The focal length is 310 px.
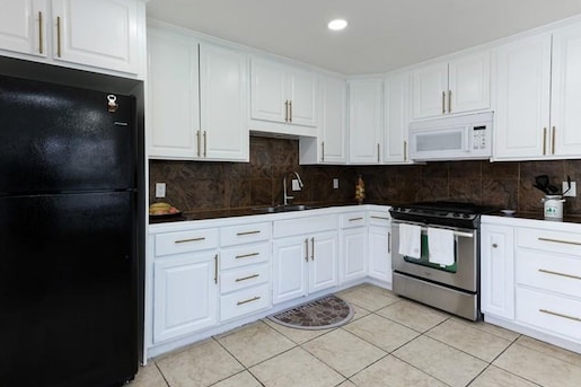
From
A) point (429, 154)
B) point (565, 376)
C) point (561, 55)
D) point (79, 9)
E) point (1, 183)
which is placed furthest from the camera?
point (429, 154)

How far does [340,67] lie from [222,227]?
2.13 metres

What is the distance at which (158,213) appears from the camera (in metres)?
2.29

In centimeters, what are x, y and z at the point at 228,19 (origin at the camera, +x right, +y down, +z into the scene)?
(-46, -128, 222)

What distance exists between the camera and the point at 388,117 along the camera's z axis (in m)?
3.55

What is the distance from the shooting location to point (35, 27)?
153 cm

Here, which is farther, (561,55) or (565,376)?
(561,55)

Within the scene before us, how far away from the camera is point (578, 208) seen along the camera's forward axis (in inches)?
107

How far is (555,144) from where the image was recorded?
2.52 m

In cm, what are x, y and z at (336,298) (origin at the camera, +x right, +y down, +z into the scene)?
(45, 103, 320)

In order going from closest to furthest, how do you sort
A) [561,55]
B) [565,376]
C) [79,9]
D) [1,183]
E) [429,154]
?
[1,183], [79,9], [565,376], [561,55], [429,154]

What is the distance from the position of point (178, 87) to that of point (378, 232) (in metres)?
2.46

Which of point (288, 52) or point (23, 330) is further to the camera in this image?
point (288, 52)

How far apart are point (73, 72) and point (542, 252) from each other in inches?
134

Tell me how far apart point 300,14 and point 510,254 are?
2.43 metres

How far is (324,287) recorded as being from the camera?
3.14 metres

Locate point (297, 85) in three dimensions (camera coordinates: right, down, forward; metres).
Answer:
(0.06, -1.11, 3.16)

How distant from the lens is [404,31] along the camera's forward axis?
2.47 meters

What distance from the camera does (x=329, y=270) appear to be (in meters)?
3.20

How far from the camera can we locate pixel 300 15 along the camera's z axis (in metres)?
2.18

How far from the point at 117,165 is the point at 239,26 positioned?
1.42 metres

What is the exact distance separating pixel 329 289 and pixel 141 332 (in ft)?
5.97

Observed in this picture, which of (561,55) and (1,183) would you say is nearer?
(1,183)
